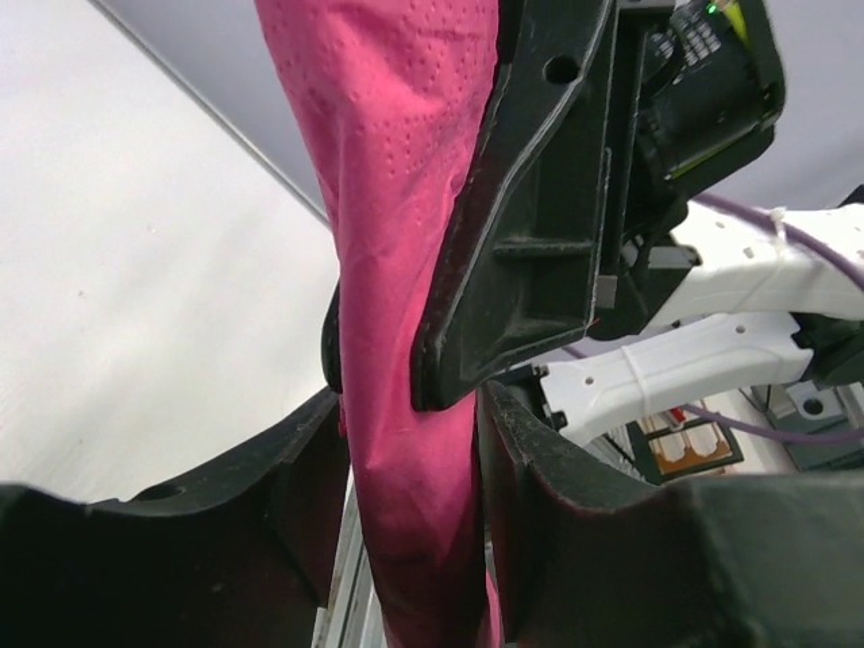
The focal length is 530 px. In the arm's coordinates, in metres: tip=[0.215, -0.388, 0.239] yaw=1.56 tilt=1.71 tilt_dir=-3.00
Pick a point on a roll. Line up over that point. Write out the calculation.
Roll: pixel (405, 270)
Spot straight below the gripper: (78, 626)
Offset right in the image ≈ -0.046 m, after correcting for the viewing angle (in raw pixels, the point is right of the landing spot)
Offset up in the image ≈ -0.039 m, after correcting for the viewing angle (in raw pixels, the point is above the landing spot)
Image right, in the arm's axes = (cos(yaw), sin(yaw)) = (cos(1.56), sin(1.56)) = (0.011, 1.000)
Image up, in the arm's axes = (-sin(yaw), cos(yaw)) = (-1.000, 0.011)
Move = offset right × image right + offset up × image up = -0.046 × (0.011, 1.000) + (-0.039) × (-1.000, 0.011) = (0.038, -0.046) m
Target = tip + move = (0.215, -0.388) + (0.038, -0.046) = (0.253, -0.434) m
Distance to move = √(0.038² + (-0.046)²) = 0.060 m
Lined up already (within 0.02 m)? 0.060 ≥ 0.02, so no
